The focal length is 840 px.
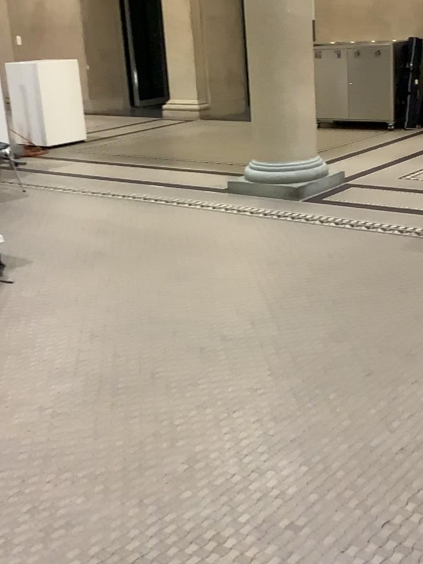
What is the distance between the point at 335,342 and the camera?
3805 millimetres

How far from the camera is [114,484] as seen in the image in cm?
283

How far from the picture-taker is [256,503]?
2.65 m

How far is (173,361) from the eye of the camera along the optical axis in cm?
374

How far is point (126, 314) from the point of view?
433 cm

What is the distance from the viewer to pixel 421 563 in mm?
2304

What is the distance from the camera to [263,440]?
3020mm

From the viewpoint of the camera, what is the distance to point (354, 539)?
2.43m

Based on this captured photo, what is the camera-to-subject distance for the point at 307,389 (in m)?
3.38

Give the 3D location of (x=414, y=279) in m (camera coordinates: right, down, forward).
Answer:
(1.10, -0.01, 4.52)
